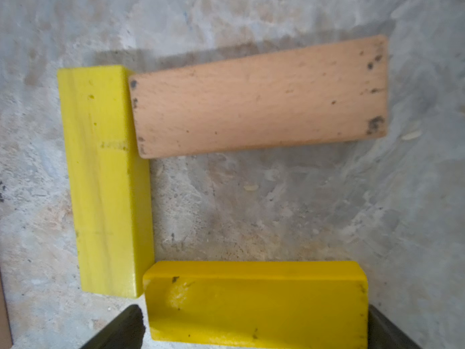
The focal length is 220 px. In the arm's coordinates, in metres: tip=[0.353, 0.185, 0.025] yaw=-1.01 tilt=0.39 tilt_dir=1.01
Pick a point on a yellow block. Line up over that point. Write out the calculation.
Yellow block: pixel (293, 305)
Spot straight below the gripper: (248, 314)
Gap right in the image ≈ 0.018 m
Gap up in the image ≈ 0.010 m
Image right, in the arm's axes = (cos(yaw), sin(yaw)) = (cos(-1.01), sin(-1.01)) = (0.532, -0.847)
Image up, in the arm's axes = (-sin(yaw), cos(yaw)) = (0.847, 0.532)
Move = gap right × image right + gap up × image up = 0.018 × (0.532, -0.847) + 0.010 × (0.847, 0.532) = (0.018, -0.010) m
New position = tip + move = (0.353, 0.185) + (0.018, -0.010) = (0.371, 0.175) m
Distance to move = √(0.018² + (-0.010)²) = 0.021 m
Already lined up (within 0.02 m)? 0.021 ≥ 0.02, so no
